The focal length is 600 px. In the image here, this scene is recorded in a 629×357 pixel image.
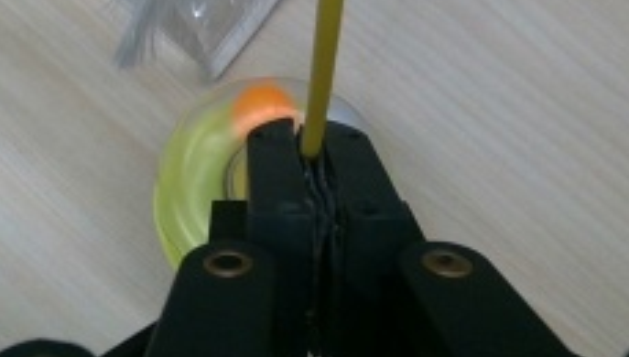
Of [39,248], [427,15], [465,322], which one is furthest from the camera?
[427,15]

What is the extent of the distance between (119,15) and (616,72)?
0.256 meters

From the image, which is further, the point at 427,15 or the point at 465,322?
the point at 427,15

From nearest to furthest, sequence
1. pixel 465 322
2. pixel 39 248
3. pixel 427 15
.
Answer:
pixel 465 322 < pixel 39 248 < pixel 427 15

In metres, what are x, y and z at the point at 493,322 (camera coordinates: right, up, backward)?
(0.018, -0.015, -0.065)

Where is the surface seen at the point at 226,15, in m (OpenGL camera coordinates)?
(-0.044, 0.082, -0.292)

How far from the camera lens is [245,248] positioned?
7.8 cm

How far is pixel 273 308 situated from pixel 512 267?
263 mm

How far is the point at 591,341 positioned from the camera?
0.313 meters

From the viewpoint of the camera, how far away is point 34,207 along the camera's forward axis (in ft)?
0.916

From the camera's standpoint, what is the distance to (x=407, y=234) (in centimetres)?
8.2

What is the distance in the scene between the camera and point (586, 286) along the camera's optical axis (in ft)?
1.028

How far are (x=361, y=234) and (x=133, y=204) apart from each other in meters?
0.225

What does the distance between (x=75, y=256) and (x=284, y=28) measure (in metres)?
0.152

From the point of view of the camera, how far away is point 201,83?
291mm

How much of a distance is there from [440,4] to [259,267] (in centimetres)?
26.6

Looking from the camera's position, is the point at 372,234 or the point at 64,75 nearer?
the point at 372,234

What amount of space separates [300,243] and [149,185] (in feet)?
0.716

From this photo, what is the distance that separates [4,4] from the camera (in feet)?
0.919

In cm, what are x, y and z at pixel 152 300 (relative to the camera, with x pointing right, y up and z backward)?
(-7.8, -5.9, -28.5)

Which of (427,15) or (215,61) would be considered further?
(427,15)

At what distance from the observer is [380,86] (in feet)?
0.996

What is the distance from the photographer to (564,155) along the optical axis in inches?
12.39
